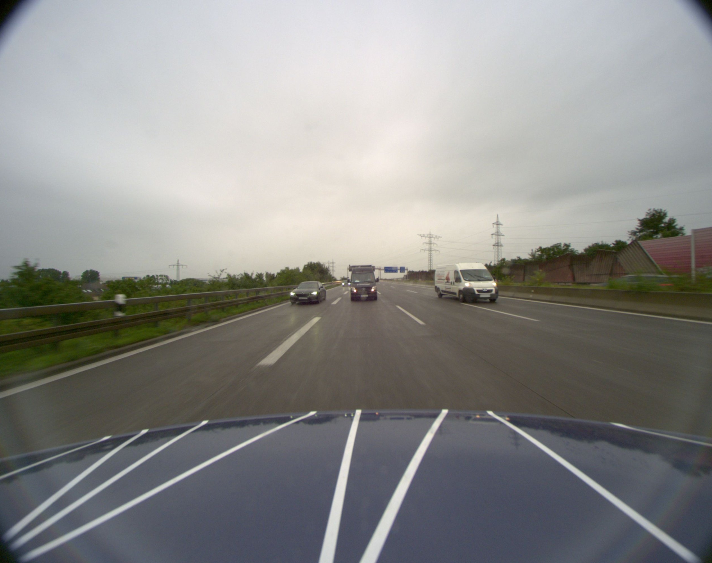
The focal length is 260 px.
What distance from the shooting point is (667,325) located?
306 inches

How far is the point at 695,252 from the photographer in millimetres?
24076

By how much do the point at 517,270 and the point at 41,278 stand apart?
6201 centimetres

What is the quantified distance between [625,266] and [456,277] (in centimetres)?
2778

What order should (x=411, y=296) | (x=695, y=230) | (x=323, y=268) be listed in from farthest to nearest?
(x=323, y=268)
(x=695, y=230)
(x=411, y=296)

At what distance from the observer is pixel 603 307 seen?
11.0m

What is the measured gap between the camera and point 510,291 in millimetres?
18062

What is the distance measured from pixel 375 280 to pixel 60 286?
59.1 ft

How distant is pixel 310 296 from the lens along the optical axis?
16.6 meters

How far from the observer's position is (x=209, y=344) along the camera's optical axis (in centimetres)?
712

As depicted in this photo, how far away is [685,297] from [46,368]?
1708cm

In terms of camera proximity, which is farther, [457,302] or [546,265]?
[546,265]

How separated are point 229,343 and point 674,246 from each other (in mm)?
40800

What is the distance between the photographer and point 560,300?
44.2 feet

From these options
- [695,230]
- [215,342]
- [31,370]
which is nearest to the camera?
[31,370]

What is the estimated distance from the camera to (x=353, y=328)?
8943mm

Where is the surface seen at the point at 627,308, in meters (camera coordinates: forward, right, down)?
(10.03, 10.75, 1.07)

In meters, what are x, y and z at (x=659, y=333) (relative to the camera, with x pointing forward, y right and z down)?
(6.69, 8.05, 1.37)

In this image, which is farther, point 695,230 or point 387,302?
point 695,230

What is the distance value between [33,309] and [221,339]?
1052cm

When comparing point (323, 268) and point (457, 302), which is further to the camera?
point (323, 268)

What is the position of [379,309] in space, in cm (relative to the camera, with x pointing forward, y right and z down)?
(1384, 126, 150)

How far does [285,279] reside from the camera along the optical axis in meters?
42.3
